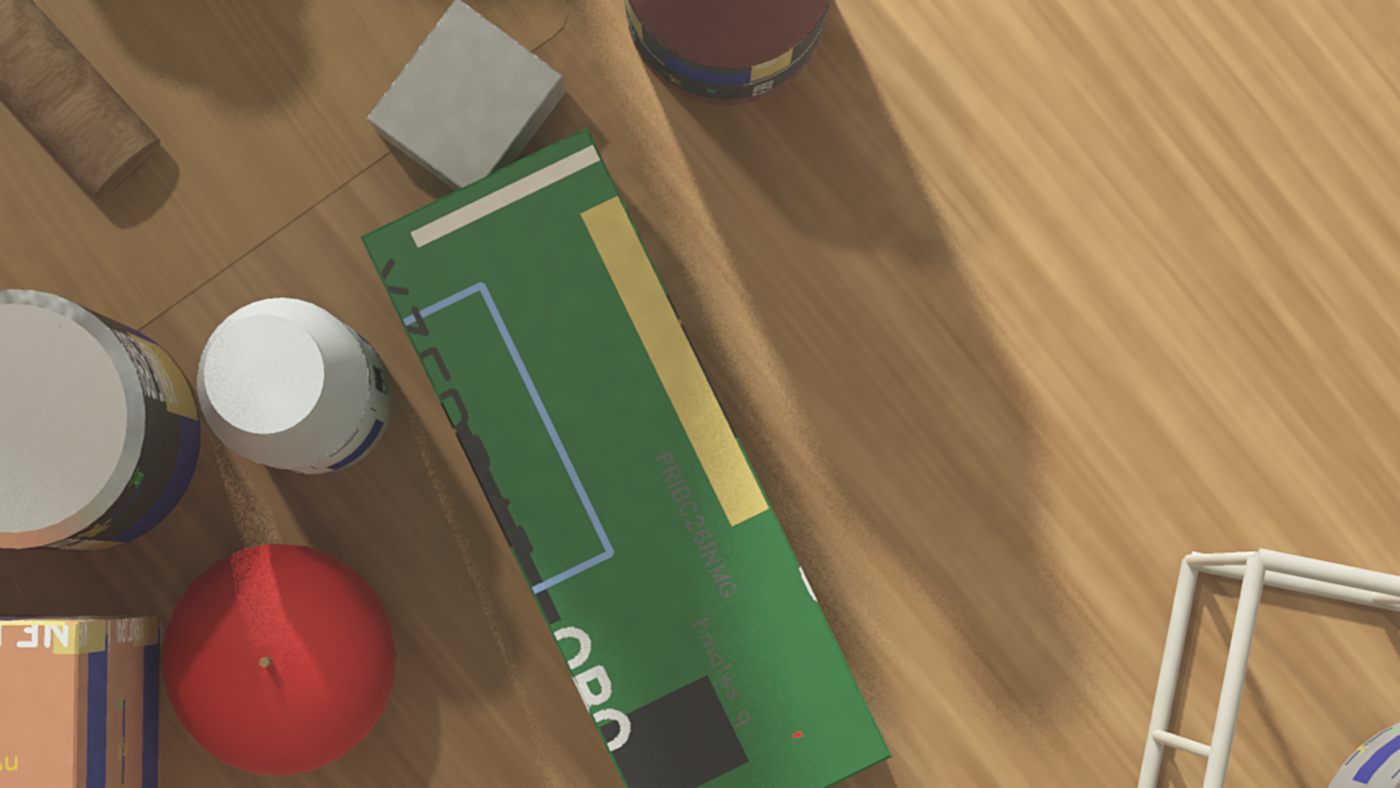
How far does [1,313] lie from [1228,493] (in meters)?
0.352

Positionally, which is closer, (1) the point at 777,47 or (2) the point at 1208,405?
(1) the point at 777,47

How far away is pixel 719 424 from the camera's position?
1.049 m

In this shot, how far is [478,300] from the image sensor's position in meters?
1.051

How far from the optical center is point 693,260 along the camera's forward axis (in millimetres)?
1123

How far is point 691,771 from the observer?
1.045 metres

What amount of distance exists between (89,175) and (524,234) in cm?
13.5

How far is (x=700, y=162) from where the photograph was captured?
112.5 cm

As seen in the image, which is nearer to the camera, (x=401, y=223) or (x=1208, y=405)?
(x=401, y=223)

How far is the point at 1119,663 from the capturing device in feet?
3.669

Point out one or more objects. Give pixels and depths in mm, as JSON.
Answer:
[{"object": "bottle", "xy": [294, 388], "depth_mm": 987}, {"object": "box", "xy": [622, 482], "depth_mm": 1048}]

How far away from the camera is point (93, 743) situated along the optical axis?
0.988 meters

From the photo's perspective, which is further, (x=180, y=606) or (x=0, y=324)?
(x=180, y=606)

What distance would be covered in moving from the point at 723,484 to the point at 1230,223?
179 millimetres

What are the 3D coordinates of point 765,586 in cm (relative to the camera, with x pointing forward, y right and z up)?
(104.7, 1.7, -5.1)

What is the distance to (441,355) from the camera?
3.444 feet

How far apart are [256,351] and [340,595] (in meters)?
0.107

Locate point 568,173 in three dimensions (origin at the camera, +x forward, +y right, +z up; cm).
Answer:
(105.2, -3.5, 5.9)
